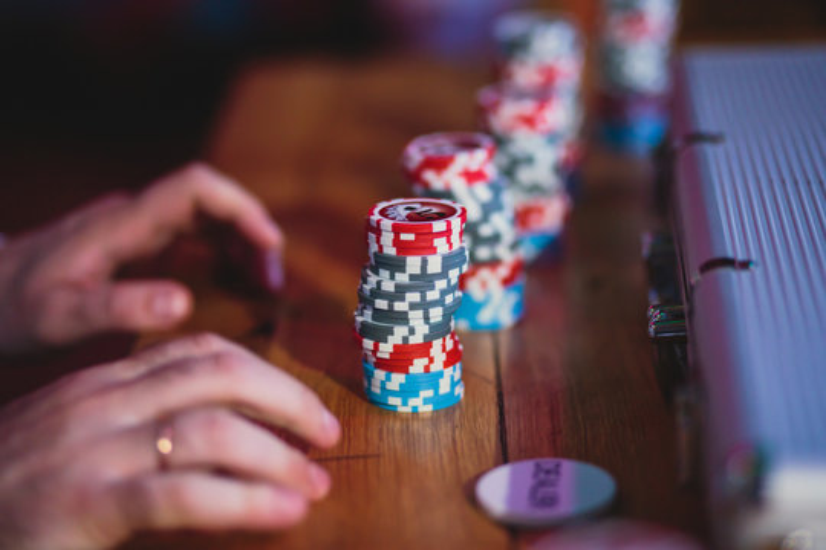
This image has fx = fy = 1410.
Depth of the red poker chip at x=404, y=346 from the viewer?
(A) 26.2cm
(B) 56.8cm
B
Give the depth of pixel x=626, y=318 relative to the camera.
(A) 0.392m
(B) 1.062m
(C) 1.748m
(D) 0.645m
D
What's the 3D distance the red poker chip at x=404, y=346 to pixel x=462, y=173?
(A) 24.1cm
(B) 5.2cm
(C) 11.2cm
C
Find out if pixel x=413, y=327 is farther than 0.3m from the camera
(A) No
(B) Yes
B
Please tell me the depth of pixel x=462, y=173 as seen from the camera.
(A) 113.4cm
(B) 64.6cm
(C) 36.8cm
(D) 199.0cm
B
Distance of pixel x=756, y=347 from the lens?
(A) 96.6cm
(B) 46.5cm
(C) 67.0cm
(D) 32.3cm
B
